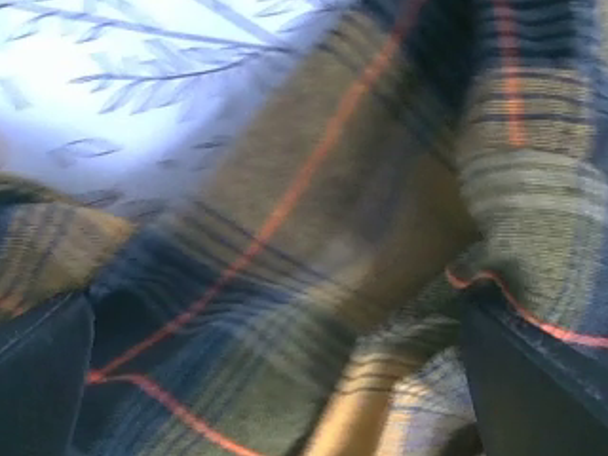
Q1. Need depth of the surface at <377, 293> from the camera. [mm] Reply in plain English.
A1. It's 166 mm away.

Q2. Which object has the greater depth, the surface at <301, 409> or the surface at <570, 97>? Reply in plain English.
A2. the surface at <301, 409>

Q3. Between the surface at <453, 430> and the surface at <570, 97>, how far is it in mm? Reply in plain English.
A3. About 78 mm.

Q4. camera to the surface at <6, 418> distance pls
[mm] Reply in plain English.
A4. The depth is 105 mm.

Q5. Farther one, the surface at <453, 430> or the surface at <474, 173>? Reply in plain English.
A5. I'd go with the surface at <453, 430>.

